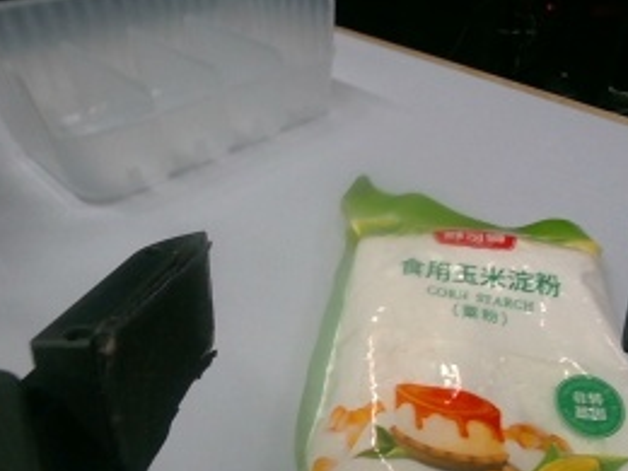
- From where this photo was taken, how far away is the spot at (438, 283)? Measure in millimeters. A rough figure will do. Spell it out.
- two hundred thirty millimetres
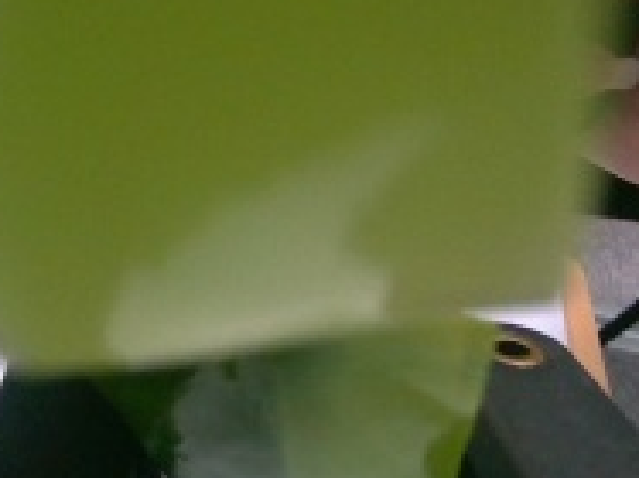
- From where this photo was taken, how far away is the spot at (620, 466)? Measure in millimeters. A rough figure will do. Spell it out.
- sixty-seven millimetres
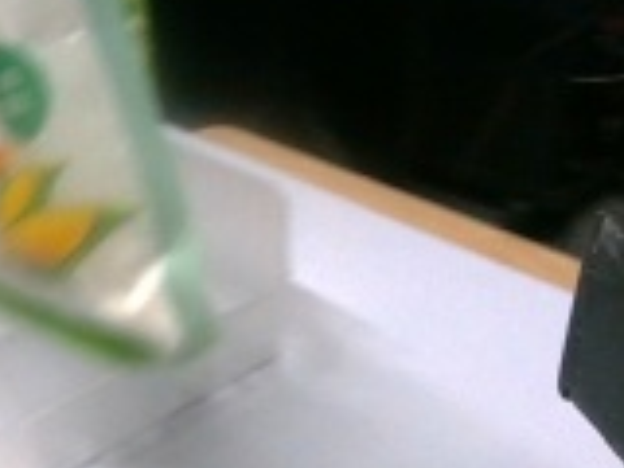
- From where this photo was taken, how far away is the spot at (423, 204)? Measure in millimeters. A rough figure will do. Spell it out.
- six hundred seventy-four millimetres
